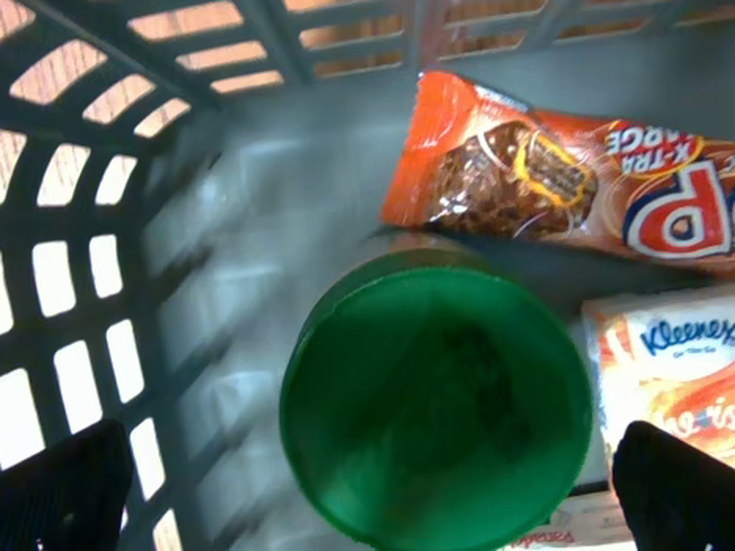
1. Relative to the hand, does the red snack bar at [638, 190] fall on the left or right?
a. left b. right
b
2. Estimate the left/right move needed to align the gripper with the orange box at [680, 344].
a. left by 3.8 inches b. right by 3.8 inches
b
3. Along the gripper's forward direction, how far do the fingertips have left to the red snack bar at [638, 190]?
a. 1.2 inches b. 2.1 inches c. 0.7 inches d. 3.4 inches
d
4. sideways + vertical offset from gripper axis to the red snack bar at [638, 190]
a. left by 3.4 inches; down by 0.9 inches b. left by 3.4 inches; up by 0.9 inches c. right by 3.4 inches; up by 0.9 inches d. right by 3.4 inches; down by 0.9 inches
c
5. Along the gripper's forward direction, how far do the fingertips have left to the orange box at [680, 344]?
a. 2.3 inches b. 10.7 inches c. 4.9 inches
a
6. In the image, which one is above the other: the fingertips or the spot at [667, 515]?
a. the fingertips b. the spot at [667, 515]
a
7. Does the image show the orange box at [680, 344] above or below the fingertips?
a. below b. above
b
